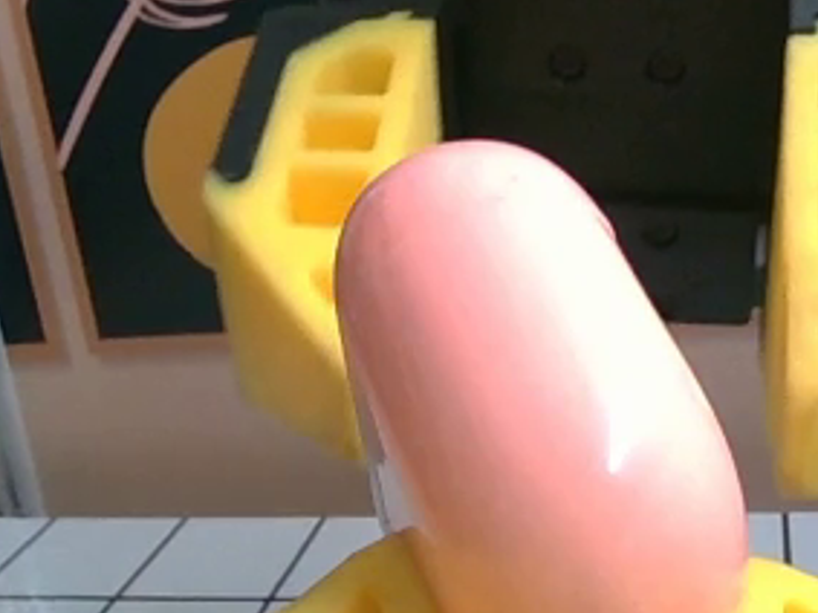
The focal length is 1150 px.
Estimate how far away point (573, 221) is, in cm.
8.1
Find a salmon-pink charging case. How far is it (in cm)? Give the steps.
Location: (547, 449)
Endpoints: (409, 536), (715, 421)
Size in the image = sqrt((715 - 409)^2 + (536 - 421)^2) = 327 px
True size ≈ 2.1 cm
Depth = focal length * true size / size in the image = 1150 * 2.1 / 327 = 7.4 cm
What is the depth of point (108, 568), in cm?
72.4
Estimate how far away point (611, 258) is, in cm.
8.0
